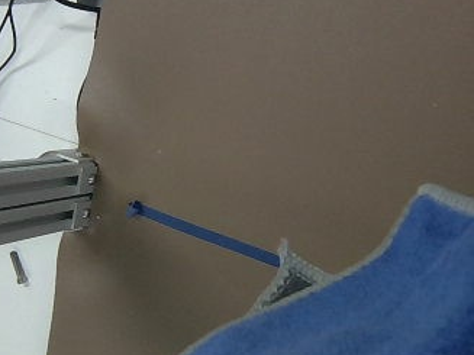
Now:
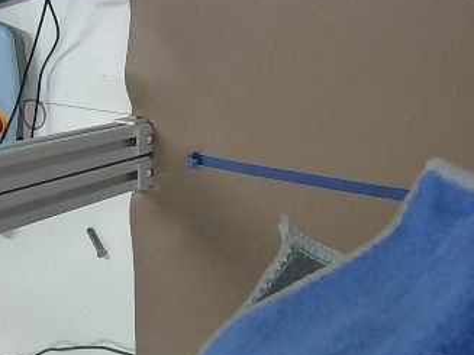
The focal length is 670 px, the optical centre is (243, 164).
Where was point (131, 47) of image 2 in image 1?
[88, 81]
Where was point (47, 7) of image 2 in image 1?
[7, 19]
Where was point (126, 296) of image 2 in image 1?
[41, 328]
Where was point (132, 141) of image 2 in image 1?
[74, 179]
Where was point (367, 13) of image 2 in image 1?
[333, 97]
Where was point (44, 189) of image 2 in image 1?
out of view
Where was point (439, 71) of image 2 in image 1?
[396, 168]
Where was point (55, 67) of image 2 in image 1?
[6, 80]
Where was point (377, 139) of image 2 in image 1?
[324, 223]
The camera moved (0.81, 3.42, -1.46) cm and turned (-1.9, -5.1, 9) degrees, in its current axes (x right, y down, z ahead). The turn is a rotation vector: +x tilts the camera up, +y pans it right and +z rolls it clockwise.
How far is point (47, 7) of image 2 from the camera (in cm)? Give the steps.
Same point in image 1: (7, 19)
Lens distortion: small
Corrected for the turn = (7, 19) rotated by (1.9, 5.1, -9) degrees = (50, 33)
Shift in y = 33 - 7 = 26 px
Pixels from centre = 33 - 164 = -131 px
Depth = (focal length · move down - pixels from centre · move ahead) / shift = (670 · 3.42 - (-131) · (-1.46)) / 26 = (2291.4 - 191.26) / 26 = 2100.14 / 26 = 80.8 cm
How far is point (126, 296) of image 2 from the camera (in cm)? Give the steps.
Same point in image 1: (41, 328)
Lens distortion: small
Corrected for the turn = (41, 328) rotated by (1.9, 5.1, -9) degrees = (131, 326)
Shift in y = 326 - 296 = 30 px
Pixels from centre = 326 - 164 = 162 px
Depth = (focal length · move down - pixels from centre · move ahead) / shift = (670 · 3.42 - 162 · (-1.46)) / 30 = (2291.4 - (-236.52)) / 30 = 2527.92 / 30 = 84.3 cm
